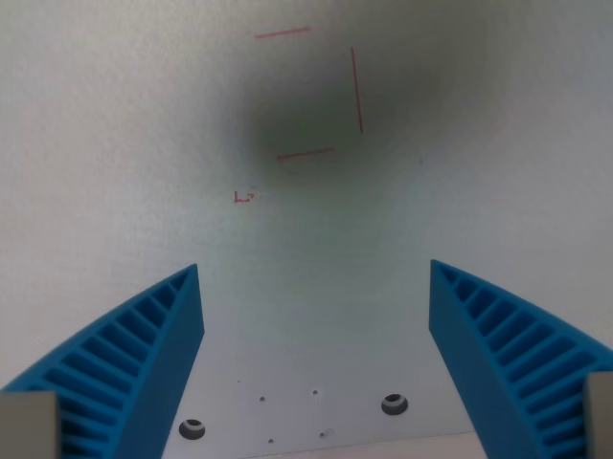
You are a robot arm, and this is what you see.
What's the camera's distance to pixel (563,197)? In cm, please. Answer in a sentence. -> The distance from the camera to pixel (563,197) is 34.3 cm.
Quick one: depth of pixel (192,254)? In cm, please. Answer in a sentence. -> Pixel (192,254) appears at a camera distance of 35.3 cm.
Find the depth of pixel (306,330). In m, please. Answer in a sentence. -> In camera coordinates, pixel (306,330) has a depth of 0.378 m.
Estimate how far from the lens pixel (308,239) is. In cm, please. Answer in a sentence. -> The range from the camera to pixel (308,239) is 35.1 cm.
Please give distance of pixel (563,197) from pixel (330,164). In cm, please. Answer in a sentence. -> A string stretched from pixel (563,197) to pixel (330,164) would measure 13.8 cm.
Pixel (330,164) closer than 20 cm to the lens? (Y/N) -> N
